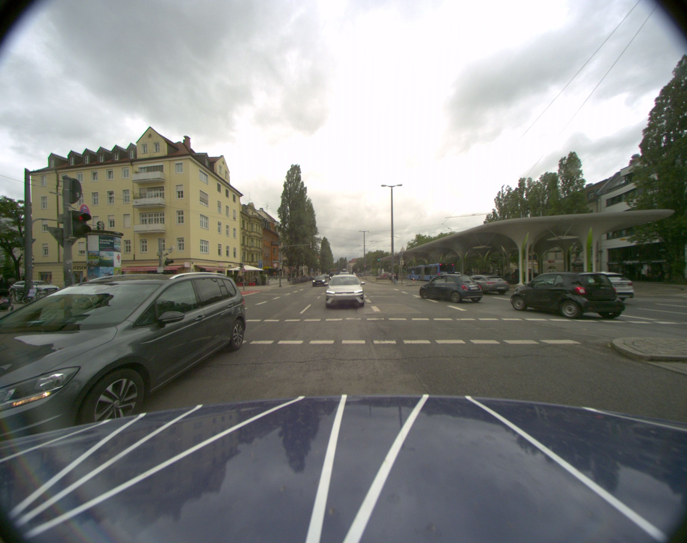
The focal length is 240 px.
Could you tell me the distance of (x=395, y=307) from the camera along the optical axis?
1149 centimetres

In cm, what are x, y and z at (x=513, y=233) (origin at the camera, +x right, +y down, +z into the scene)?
(1817, -433, 2605)

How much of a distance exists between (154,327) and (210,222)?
39502 millimetres

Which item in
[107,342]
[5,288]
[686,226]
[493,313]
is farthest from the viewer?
[686,226]

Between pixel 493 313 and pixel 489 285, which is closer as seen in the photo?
pixel 493 313

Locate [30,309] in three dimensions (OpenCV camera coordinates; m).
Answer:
(-17.50, 1.93, 13.43)

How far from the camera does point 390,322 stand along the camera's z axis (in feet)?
27.0

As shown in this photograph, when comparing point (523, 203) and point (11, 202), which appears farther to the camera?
point (523, 203)

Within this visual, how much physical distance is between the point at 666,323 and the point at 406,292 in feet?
45.4

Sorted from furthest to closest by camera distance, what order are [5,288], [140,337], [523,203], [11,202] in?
[523,203]
[11,202]
[5,288]
[140,337]

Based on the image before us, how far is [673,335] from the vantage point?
246 inches

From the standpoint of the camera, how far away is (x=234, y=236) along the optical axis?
148 ft

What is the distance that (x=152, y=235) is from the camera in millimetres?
33217

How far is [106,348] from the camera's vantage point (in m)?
2.45

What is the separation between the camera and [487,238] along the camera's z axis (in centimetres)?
3731

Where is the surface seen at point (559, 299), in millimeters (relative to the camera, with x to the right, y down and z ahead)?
(7130, 829, 7996)

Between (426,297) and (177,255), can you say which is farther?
(177,255)

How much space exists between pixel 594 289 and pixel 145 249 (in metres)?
44.4

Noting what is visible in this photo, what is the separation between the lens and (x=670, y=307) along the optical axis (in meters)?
11.9

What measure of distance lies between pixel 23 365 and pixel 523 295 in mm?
12082

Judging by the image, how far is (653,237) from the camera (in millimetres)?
31455

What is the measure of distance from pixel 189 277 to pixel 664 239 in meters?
62.6

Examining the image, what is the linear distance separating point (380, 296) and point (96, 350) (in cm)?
1597
